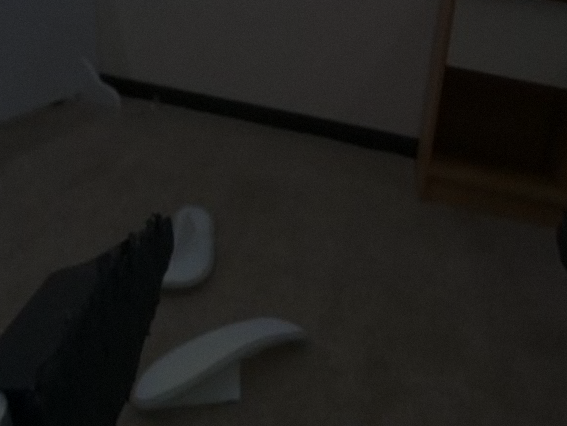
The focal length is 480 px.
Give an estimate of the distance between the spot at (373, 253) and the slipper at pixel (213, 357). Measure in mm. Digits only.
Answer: 479
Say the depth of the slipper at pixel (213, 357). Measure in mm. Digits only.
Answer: 634
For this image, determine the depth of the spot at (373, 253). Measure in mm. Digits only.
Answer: 1009
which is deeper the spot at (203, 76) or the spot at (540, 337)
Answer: spot at (203, 76)
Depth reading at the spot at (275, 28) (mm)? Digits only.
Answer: 1567
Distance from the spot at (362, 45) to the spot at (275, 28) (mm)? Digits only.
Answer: 284
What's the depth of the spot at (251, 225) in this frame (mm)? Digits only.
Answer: 1062
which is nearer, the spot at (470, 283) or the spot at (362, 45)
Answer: spot at (470, 283)
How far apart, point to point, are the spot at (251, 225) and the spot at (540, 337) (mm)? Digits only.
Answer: 608
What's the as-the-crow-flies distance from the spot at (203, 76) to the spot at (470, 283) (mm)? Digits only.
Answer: 1078
